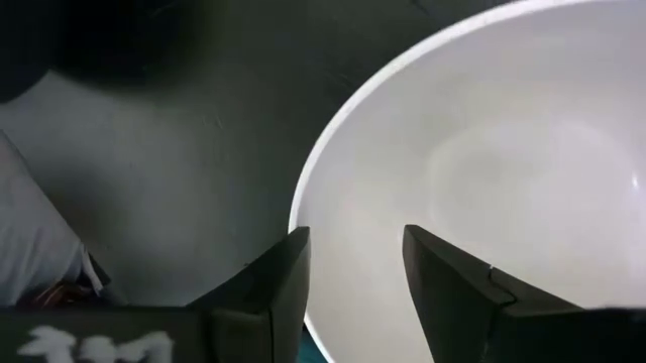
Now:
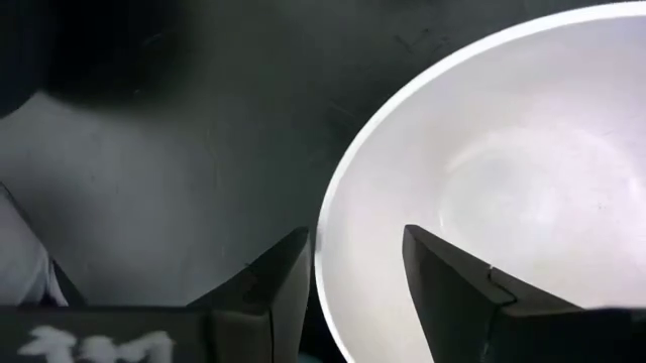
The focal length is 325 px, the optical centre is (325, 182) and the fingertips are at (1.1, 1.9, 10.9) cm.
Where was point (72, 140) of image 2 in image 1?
[87, 122]
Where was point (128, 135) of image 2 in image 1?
[140, 117]
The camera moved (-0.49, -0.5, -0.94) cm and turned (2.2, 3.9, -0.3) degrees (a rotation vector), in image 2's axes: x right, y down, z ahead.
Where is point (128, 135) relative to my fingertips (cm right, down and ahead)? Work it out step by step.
Same point in image 1: (140, 117)
Lens distortion: small
Without the rotation = (140, 117) rotated by (-2.2, -3.9, 0.3) degrees = (111, 126)
Disparity in x = 111 − 128 = -17 px
Pixels from centre = 111 − 325 = -214 px
Depth = (focal length × move right − pixels from centre × move ahead) / disparity = (325 × (-0.49) − (-214) × (-0.94)) / (-17) = (-159.25 − 201.16) / (-17) = -360.41 / (-17) = 21.2 cm
Right of the camera ≈ -13.0 cm
Down from the camera ≈ -3.1 cm
Offset = (right, down, depth) − fingertips = (-13.0, -3.1, 21.2) − (1.1, 1.9, 10.9) = (-14.1, -5.0, 10.3) cm
Between the fingers? no
